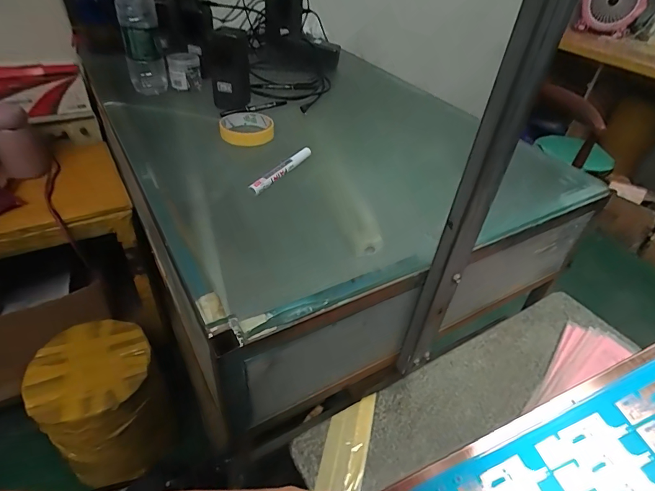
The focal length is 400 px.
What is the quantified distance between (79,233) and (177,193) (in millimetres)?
284

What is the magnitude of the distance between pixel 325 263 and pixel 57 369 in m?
0.566

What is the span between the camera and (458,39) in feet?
5.561

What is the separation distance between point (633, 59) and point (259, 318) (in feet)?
6.892

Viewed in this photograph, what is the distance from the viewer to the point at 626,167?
210.7cm

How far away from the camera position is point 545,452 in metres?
0.251

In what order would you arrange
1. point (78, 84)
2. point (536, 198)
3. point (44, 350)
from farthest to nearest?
point (78, 84) → point (44, 350) → point (536, 198)

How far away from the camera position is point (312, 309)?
1.347ft

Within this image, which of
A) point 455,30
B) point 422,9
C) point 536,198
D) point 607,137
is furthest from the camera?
point 607,137

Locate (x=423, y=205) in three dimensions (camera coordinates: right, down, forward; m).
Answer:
(0.168, -0.070, 0.708)

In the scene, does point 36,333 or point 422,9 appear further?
point 422,9

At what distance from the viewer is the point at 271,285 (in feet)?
2.338

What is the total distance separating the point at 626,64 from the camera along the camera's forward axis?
1.695 m

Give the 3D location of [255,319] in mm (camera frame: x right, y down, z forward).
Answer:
(-70, 72, 390)

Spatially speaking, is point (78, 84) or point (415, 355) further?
point (78, 84)

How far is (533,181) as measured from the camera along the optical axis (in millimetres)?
637

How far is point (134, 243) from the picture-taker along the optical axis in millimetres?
868

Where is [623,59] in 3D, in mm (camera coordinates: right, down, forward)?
(1280, -806, 1745)

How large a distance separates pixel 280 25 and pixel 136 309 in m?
0.890

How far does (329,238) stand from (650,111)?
6.336 feet

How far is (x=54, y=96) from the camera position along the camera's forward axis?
918 millimetres

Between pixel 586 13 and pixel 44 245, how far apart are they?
91.74 inches

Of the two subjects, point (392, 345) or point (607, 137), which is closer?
point (392, 345)
